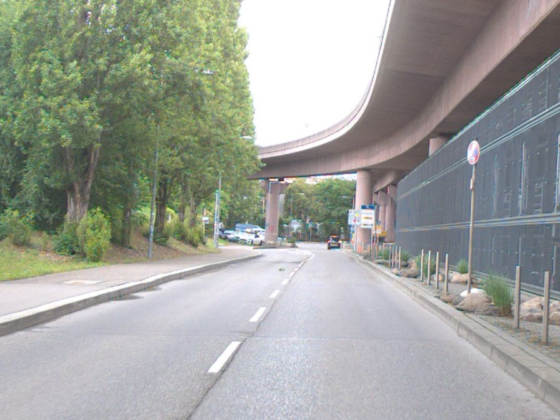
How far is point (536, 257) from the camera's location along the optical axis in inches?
1055

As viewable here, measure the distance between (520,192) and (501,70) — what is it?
1244 centimetres

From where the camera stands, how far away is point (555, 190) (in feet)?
81.0

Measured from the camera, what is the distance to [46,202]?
42164 mm

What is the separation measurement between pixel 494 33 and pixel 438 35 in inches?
287

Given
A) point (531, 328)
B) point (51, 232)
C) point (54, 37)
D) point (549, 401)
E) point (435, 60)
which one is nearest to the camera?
point (549, 401)

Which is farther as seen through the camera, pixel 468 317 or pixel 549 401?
pixel 468 317

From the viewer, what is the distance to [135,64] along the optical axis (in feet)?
120

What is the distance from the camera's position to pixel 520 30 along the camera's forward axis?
34.3m

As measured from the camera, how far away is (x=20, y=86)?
41196 millimetres

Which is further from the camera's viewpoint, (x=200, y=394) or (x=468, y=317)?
(x=468, y=317)

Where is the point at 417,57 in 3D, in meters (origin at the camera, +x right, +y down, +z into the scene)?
(7.39, -7.85, 54.20)

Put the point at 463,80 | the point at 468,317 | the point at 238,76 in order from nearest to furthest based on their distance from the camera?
1. the point at 468,317
2. the point at 463,80
3. the point at 238,76

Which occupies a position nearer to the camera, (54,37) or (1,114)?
(54,37)

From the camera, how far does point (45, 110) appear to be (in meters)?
35.7

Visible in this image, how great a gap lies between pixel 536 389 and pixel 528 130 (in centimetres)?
1971

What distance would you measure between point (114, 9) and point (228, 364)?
2708 centimetres

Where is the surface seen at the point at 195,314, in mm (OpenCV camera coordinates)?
(-1500, 1783, 18113)

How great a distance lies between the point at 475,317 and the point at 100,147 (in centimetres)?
2324

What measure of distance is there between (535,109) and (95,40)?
16986 mm

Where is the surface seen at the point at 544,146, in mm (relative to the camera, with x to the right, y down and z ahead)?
(7020, -1605, 26488)

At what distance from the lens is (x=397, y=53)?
5403cm

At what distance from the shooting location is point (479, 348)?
1330 centimetres
